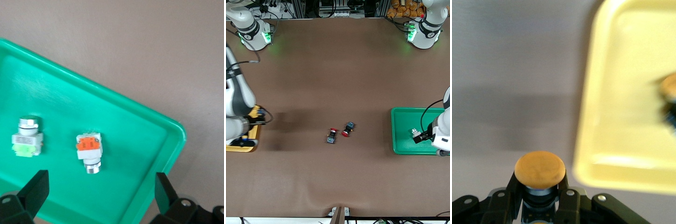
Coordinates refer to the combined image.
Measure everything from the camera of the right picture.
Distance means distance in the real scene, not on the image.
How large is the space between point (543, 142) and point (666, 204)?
261 mm

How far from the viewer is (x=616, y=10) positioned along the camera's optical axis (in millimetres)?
169

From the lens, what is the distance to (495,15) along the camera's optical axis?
18.5 cm

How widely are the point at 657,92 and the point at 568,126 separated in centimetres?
11.9

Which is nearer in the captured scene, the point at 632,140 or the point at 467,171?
the point at 632,140

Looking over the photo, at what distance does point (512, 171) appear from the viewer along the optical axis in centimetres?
31.0

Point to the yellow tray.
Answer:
[621,116]

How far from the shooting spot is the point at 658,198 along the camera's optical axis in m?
0.332

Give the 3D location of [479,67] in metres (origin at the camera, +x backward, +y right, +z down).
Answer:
(-0.214, -0.104, -0.055)

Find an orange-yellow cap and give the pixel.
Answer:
[540, 169]

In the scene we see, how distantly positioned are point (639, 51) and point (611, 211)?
166 millimetres

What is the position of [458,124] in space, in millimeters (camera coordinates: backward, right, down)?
(-261, -160, 19)

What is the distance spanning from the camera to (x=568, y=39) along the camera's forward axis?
0.641 feet

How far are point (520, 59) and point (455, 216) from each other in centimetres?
16.6

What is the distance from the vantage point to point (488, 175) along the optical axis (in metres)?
0.318

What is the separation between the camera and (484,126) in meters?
0.260

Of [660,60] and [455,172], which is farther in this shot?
[455,172]

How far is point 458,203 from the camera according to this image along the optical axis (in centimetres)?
10.2

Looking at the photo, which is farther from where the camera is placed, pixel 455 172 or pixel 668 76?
pixel 455 172
